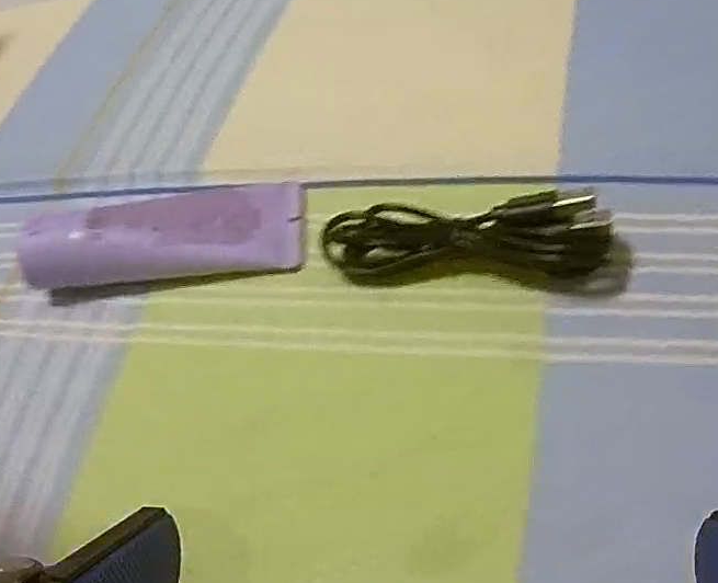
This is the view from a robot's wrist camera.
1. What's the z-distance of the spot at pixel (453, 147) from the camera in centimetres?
30.6
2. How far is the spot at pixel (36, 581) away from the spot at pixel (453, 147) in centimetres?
24.5
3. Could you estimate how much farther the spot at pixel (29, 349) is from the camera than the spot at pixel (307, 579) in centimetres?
8.2
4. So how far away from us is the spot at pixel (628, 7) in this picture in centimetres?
33.6
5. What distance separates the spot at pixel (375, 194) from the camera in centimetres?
30.2
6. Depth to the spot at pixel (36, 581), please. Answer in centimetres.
9.1
